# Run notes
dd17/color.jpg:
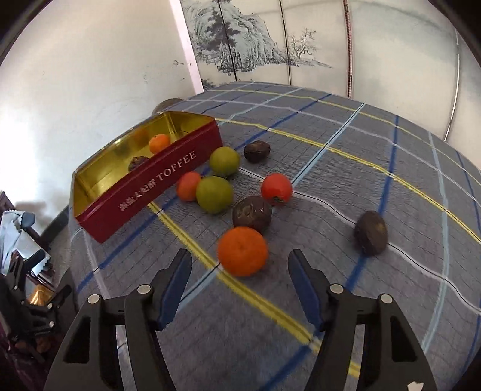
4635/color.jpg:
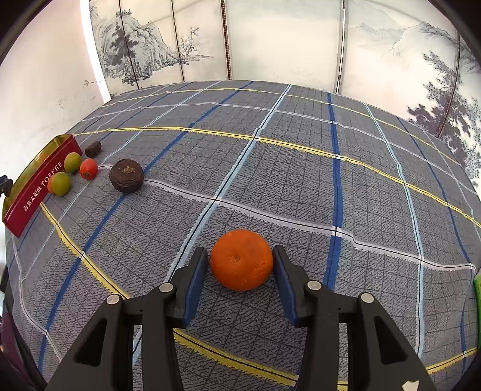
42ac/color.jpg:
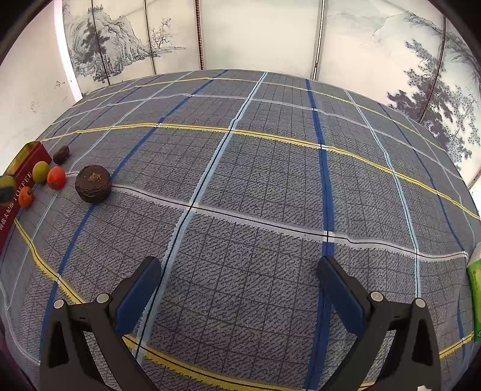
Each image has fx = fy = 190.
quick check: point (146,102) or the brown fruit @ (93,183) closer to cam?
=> The brown fruit @ (93,183), it seems.
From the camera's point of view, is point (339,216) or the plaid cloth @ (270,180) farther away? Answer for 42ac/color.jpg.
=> It's the plaid cloth @ (270,180).
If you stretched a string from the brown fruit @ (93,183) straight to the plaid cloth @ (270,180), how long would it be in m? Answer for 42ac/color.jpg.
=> Somewhere around 0.163 m.
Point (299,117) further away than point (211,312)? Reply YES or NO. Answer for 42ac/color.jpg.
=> YES
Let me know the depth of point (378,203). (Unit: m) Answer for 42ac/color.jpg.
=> Depth: 0.139 m.
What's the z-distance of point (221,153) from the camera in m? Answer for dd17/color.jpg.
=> I'd say 0.206 m.
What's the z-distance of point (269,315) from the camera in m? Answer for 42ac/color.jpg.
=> 0.093 m from the camera.
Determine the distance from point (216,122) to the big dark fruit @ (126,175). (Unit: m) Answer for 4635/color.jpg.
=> Looks like 0.160 m.
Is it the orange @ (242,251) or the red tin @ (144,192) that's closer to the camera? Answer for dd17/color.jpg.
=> The orange is nearer.
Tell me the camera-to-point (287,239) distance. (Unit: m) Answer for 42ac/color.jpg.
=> Its depth is about 0.122 m.
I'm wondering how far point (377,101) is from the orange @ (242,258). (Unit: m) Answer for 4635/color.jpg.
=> It's about 0.816 m.
